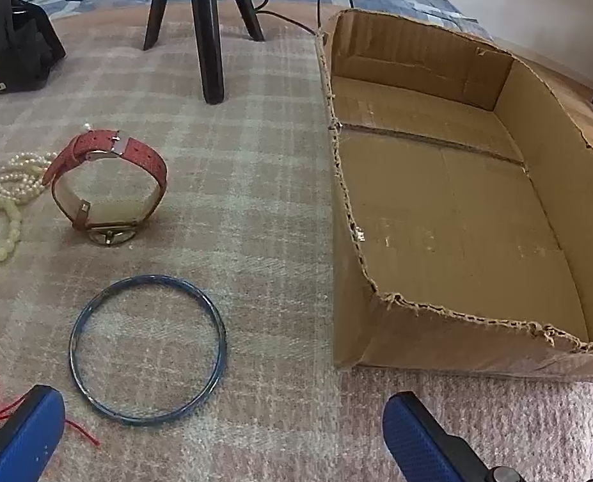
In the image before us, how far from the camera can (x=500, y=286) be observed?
0.623ft

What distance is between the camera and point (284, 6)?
435mm

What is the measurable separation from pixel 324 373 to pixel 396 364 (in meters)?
0.034

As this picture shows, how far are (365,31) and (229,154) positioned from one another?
0.516ft

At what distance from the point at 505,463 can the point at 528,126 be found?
0.243 metres

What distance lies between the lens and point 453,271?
19.2cm

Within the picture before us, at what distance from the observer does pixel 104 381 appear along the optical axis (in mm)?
142

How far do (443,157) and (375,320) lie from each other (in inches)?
7.01

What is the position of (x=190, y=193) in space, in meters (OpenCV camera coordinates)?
(-0.059, -0.027, 0.213)

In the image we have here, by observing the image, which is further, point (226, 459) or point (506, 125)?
point (506, 125)

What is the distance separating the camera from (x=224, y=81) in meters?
0.301

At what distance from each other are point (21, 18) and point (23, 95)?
0.075 meters

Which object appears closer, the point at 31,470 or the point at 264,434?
the point at 31,470

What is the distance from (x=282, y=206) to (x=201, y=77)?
0.163 m

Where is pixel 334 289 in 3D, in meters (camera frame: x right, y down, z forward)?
(0.018, 0.022, 0.183)

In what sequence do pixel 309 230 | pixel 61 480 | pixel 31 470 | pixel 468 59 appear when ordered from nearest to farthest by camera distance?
pixel 31 470
pixel 61 480
pixel 309 230
pixel 468 59

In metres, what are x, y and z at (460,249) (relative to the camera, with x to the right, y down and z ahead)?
(0.090, 0.003, 0.202)

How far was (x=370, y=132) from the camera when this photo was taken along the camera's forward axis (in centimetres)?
25.8

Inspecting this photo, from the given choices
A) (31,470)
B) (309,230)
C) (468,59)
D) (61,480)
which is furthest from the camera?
(468,59)

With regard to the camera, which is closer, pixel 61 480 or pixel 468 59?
pixel 61 480

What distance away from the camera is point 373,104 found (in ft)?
0.917

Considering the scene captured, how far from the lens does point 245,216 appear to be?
0.678ft

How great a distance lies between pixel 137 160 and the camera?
0.168 m
